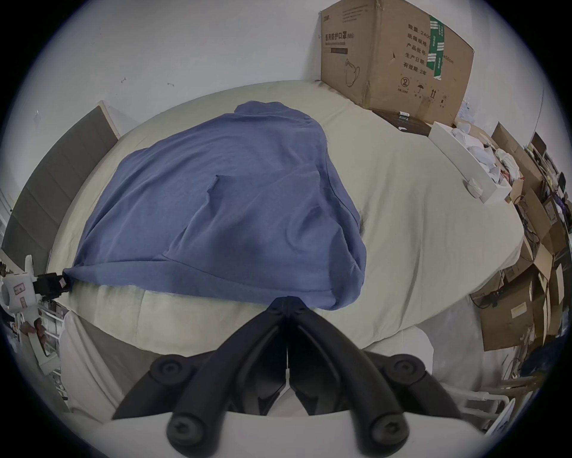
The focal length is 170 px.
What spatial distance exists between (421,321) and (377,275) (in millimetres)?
82

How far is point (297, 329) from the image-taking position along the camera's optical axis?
7.7 cm

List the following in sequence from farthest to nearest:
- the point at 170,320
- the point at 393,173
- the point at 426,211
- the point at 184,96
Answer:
the point at 184,96, the point at 393,173, the point at 426,211, the point at 170,320

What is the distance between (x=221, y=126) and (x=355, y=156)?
0.325m

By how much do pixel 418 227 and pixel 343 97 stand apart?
0.631 m

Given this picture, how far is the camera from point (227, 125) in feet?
1.162

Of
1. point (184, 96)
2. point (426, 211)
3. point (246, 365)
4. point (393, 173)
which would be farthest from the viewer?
point (184, 96)

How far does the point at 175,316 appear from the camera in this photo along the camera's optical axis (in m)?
0.150

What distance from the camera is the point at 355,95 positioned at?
477mm

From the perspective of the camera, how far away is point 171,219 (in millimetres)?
216

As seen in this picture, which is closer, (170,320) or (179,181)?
(170,320)

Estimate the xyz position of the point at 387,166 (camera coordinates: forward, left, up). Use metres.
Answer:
(0.266, -0.191, 0.118)

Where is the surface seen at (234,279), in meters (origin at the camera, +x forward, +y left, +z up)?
(0.161, 0.052, -0.051)

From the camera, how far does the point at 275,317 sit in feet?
0.271

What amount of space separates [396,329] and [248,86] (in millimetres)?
1109

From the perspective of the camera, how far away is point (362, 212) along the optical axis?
8.37 inches

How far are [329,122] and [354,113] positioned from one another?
135mm

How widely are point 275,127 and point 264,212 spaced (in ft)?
0.789

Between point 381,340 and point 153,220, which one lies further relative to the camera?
point 153,220

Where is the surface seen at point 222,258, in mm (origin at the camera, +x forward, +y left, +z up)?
(171, 67, -32)

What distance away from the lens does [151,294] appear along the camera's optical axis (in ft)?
0.537

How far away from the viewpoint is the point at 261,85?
2.305 feet
